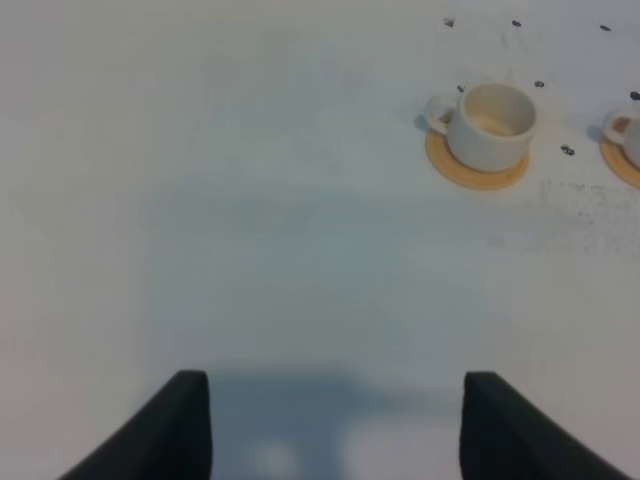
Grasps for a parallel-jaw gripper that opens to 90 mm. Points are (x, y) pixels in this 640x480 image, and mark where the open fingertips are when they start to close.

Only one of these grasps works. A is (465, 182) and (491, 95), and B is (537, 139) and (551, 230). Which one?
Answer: A

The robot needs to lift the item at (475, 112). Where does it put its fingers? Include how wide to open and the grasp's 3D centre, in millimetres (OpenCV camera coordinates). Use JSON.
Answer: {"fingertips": [[456, 93], [510, 180]], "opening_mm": 86, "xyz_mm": [109, -76, 423]}

